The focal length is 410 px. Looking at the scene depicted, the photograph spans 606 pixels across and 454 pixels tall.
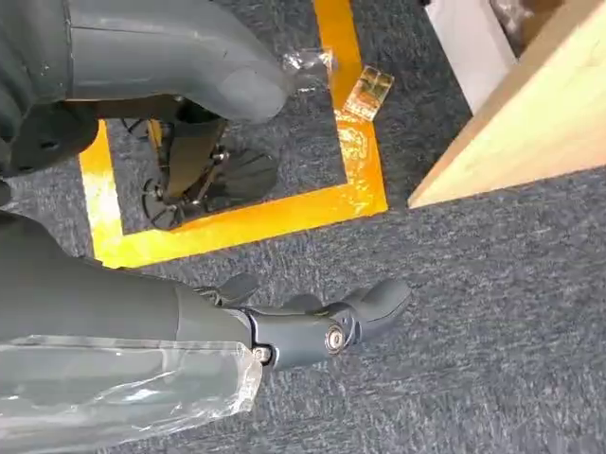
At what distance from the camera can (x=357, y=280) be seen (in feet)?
2.178

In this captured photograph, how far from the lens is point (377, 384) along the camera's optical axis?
0.644 m

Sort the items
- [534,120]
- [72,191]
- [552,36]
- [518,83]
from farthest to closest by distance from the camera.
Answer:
[72,191]
[534,120]
[518,83]
[552,36]

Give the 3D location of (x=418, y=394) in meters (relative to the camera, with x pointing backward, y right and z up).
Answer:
(-0.636, 0.179, -0.262)

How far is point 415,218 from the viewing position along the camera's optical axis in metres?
0.661

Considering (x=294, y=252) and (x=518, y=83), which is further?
(x=294, y=252)

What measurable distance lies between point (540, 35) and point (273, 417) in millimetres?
634

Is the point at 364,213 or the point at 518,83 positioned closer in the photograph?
the point at 518,83

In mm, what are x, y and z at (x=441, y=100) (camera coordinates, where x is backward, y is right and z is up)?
(-672, 227, 207)

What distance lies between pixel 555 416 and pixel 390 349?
260 millimetres

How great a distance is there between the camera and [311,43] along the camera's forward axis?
0.705m

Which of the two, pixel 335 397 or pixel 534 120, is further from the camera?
pixel 335 397

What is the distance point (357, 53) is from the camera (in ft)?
2.278

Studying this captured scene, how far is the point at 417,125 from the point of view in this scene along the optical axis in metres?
0.673

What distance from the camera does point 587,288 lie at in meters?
0.624

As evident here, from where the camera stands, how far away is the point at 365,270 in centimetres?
66.3

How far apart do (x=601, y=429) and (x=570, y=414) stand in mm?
47

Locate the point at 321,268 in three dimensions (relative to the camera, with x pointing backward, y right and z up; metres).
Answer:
(-0.672, 0.030, -0.068)

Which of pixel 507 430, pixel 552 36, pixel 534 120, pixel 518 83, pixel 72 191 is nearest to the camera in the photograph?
pixel 552 36

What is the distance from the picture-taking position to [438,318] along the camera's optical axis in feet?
2.110

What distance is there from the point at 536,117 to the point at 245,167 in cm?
47.6

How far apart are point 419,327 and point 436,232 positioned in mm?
154

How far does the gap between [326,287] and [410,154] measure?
10.08 inches
